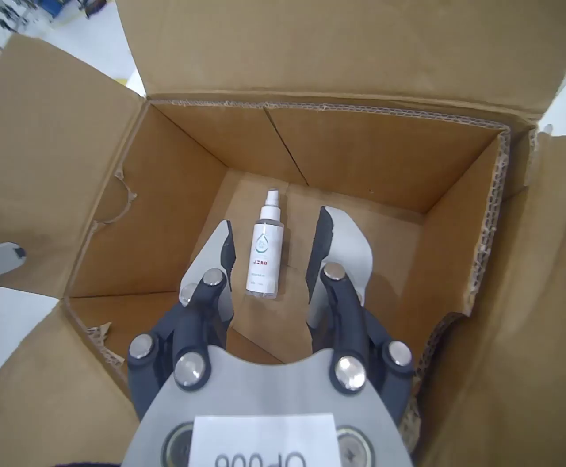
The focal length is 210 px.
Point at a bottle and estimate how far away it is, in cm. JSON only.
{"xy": [262, 269], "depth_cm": 24.8}
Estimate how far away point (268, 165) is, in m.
0.28
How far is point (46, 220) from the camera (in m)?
0.18
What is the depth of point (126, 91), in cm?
21.2
